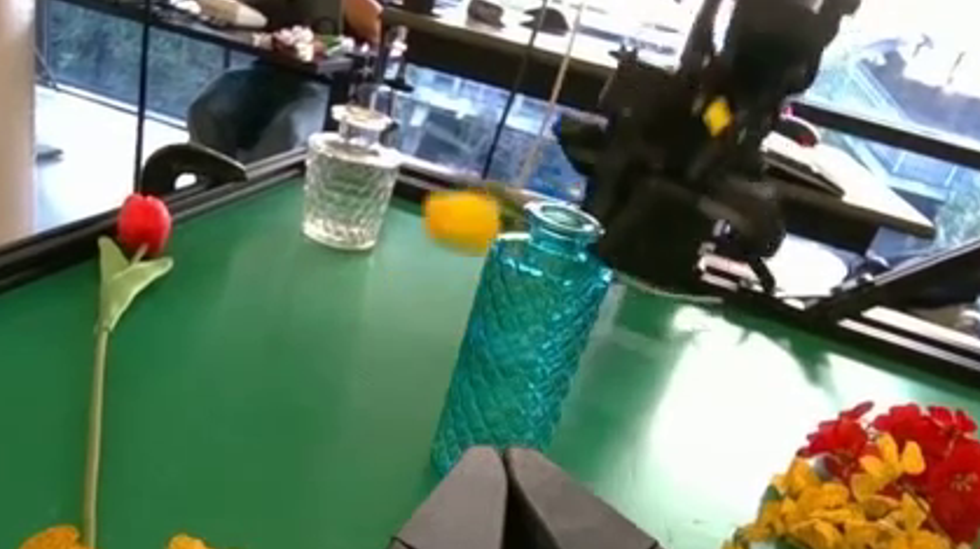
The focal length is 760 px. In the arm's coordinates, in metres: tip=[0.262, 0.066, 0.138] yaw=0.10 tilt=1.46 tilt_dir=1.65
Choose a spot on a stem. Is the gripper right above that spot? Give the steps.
Stem: pixel (101, 337)
Going straight down, the gripper lands: below the image
Gap right in the image ~ -0.154 m
Gap up in the image ~ 0.281 m
Image right, in the arm's axes = (cos(yaw), sin(yaw)) = (cos(0.10), sin(0.10)) = (0.995, 0.100)
Image up, in the arm's axes = (-sin(yaw), cos(yaw)) = (-0.100, 0.995)
Move = gap right * image right + gap up * image up = -0.154 * (0.995, 0.100) + 0.281 * (-0.100, 0.995) = (-0.181, 0.264) m
New position = tip + move = (0.262, 0.066) + (-0.181, 0.264) = (0.081, 0.330) m
Length of the move = sqrt((-0.181)**2 + 0.264**2) = 0.320 m
Lined up (within 0.02 m)? 0.320 >= 0.02, so no
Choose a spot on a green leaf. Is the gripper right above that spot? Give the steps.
Green leaf: pixel (139, 274)
Going straight down, the gripper lands: below the image
Gap right in the image ~ -0.158 m
Gap up in the image ~ 0.354 m
Image right, in the arm's axes = (cos(yaw), sin(yaw)) = (cos(0.10), sin(0.10)) = (0.995, 0.100)
Image up, in the arm's axes = (-sin(yaw), cos(yaw)) = (-0.100, 0.995)
Move = gap right * image right + gap up * image up = -0.158 * (0.995, 0.100) + 0.354 * (-0.100, 0.995) = (-0.193, 0.336) m
New position = tip + move = (0.262, 0.066) + (-0.193, 0.336) = (0.069, 0.402) m
Length of the move = sqrt((-0.193)**2 + 0.336**2) = 0.387 m
Lined up (within 0.02 m)? 0.387 >= 0.02, so no
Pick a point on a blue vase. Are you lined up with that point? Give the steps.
Blue vase: pixel (543, 281)
Going straight down, the gripper lands: below the image
Gap right in the image ~ 0.054 m
Gap up in the image ~ 0.216 m
Image right, in the arm's axes = (cos(yaw), sin(yaw)) = (cos(0.10), sin(0.10)) = (0.995, 0.100)
Image up, in the arm's axes = (-sin(yaw), cos(yaw)) = (-0.100, 0.995)
Move = gap right * image right + gap up * image up = 0.054 * (0.995, 0.100) + 0.216 * (-0.100, 0.995) = (0.032, 0.220) m
New position = tip + move = (0.262, 0.066) + (0.032, 0.220) = (0.294, 0.286) m
Length of the move = sqrt(0.032**2 + 0.220**2) = 0.222 m
Lined up (within 0.02 m)? 0.222 >= 0.02, so no
